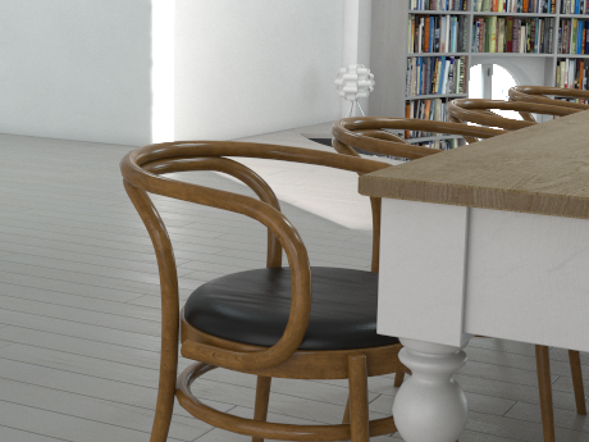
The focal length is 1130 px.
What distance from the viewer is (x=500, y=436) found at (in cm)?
270

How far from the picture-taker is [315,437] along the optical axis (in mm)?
1863

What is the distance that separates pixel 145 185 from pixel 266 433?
458 millimetres

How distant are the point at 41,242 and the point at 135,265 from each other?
0.58m

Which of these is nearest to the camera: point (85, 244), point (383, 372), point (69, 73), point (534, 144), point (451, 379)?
point (451, 379)

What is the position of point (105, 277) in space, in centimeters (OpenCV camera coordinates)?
(-69, 20, 417)

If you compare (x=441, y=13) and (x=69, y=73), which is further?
(x=441, y=13)

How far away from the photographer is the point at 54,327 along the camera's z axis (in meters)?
3.53

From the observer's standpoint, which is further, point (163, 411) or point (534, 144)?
point (163, 411)

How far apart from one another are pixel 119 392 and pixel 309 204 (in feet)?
9.48

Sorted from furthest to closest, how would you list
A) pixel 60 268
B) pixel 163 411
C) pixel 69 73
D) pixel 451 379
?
pixel 69 73 > pixel 60 268 > pixel 163 411 > pixel 451 379

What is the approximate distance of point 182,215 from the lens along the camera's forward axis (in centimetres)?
538

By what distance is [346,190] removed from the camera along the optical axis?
20.4 ft

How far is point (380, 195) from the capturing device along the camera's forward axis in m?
1.38

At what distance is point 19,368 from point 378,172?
1.98m

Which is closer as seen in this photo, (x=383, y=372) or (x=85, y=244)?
(x=383, y=372)

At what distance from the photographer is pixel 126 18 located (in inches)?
305

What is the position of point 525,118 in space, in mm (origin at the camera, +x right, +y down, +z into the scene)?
(795, -352, 3867)

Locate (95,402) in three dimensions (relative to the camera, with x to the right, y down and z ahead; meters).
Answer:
(-0.50, 0.46, 2.88)

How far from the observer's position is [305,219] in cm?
535

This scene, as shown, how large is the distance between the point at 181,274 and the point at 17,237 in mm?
959

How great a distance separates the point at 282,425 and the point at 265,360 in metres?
0.13

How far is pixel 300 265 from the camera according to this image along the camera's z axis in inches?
69.6
